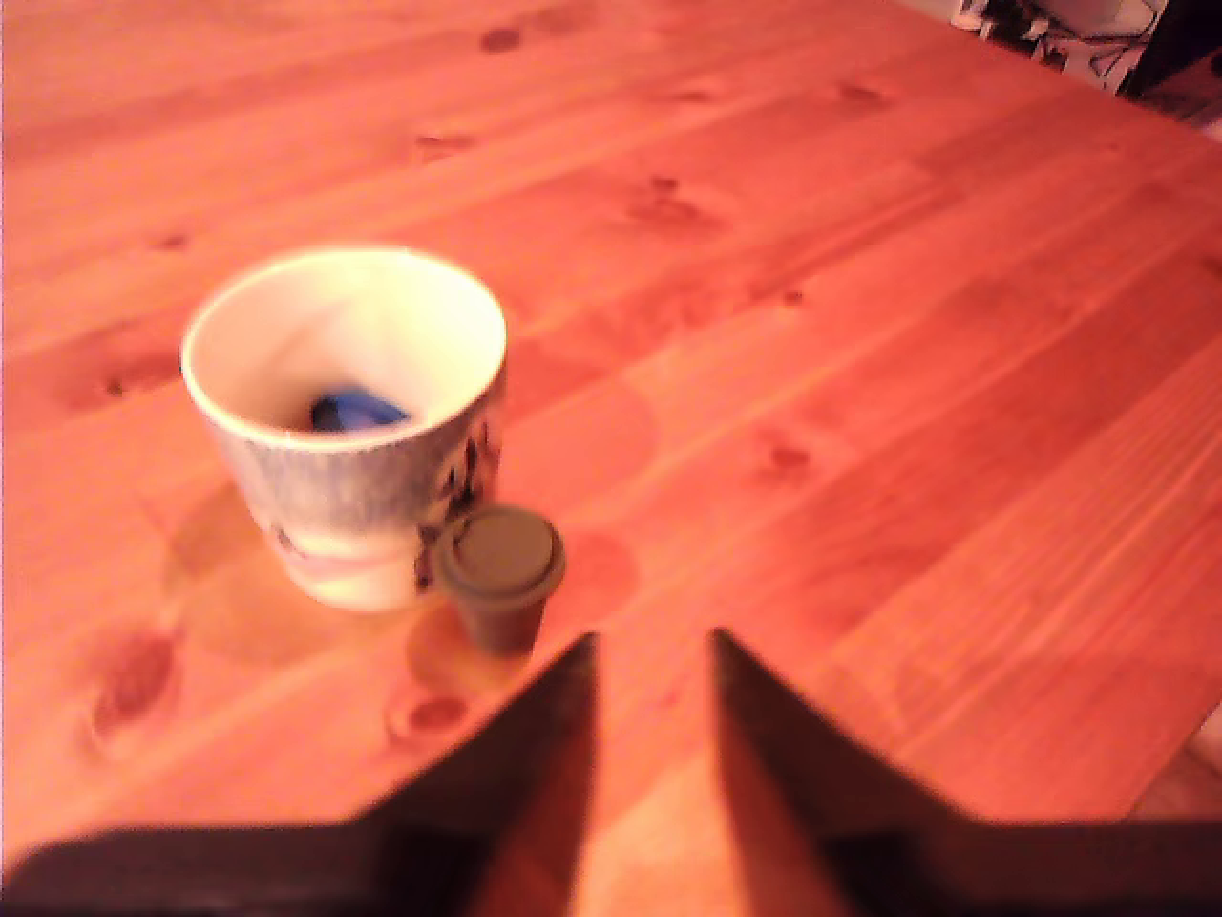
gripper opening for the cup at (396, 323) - 7.8 centimetres
